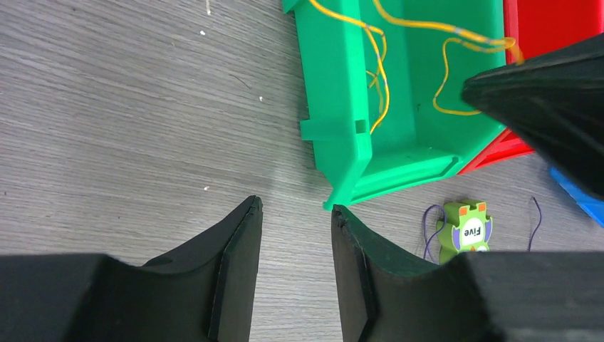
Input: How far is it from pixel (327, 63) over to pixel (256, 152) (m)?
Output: 0.080 m
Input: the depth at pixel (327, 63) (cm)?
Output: 18.0 cm
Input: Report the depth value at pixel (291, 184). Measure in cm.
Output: 23.2 cm
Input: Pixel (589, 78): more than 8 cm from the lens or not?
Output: yes
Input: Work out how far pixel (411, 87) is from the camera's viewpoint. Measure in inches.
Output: 10.4 in
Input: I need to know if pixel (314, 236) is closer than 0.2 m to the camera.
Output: no
